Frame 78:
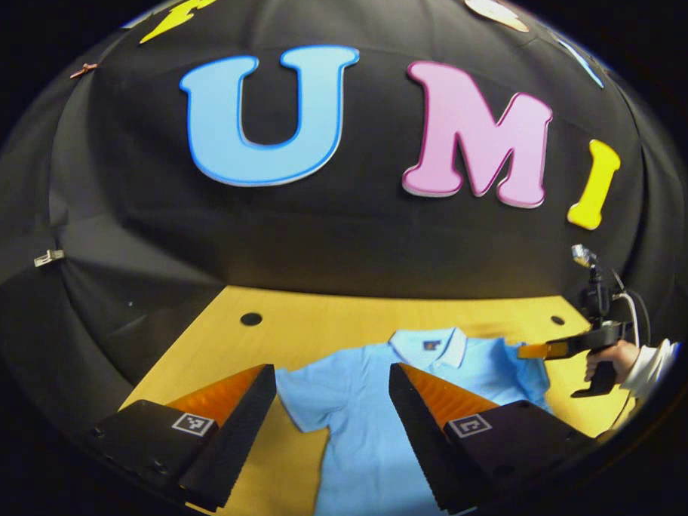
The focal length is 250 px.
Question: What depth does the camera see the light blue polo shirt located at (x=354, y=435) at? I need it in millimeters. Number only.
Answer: 260

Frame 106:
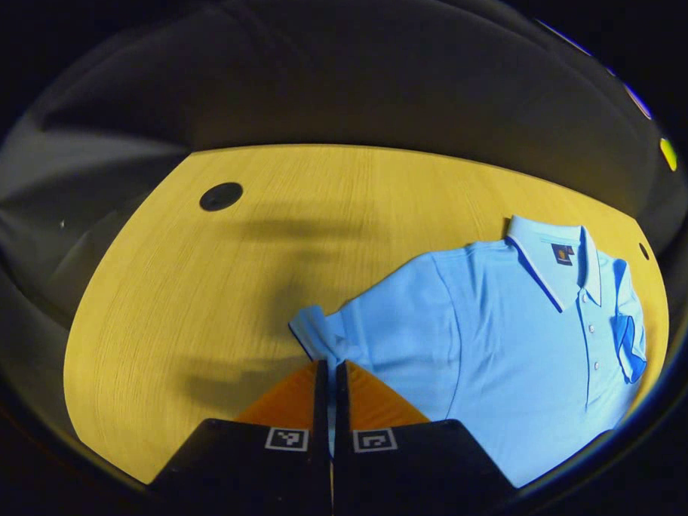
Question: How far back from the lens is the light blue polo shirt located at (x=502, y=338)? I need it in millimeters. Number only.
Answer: 148

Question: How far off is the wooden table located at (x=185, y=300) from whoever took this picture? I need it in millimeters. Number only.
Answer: 172

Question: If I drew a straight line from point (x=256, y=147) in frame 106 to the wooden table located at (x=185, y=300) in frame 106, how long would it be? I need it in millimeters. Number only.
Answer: 270

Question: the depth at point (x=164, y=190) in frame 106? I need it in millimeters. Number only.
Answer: 266

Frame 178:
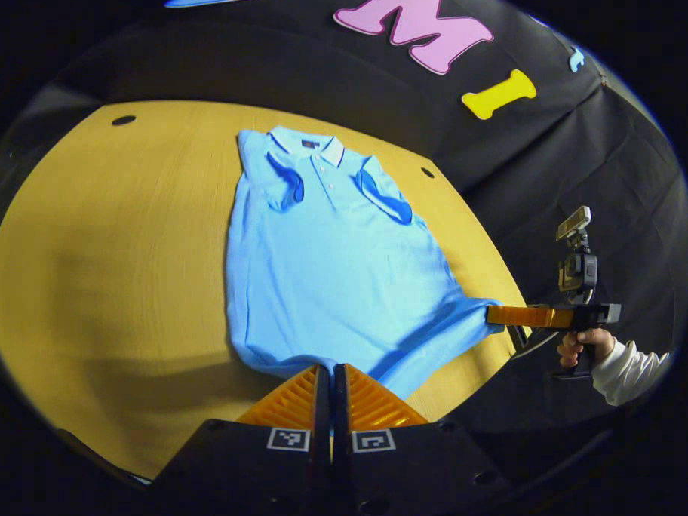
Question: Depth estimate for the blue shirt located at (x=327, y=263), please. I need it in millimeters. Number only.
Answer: 294

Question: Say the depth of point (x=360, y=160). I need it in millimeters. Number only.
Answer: 512

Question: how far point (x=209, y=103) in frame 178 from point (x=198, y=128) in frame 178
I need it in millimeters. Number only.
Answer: 157

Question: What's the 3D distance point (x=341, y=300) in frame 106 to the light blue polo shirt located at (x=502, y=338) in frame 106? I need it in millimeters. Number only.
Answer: 130

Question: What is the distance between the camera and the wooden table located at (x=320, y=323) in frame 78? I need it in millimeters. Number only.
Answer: 534

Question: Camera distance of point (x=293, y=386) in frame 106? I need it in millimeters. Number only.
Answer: 106

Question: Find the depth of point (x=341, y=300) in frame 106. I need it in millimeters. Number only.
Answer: 176

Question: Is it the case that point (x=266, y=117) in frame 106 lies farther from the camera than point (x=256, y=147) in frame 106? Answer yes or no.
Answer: No.

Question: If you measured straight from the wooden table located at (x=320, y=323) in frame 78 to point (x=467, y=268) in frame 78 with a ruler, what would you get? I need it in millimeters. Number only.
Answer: 372

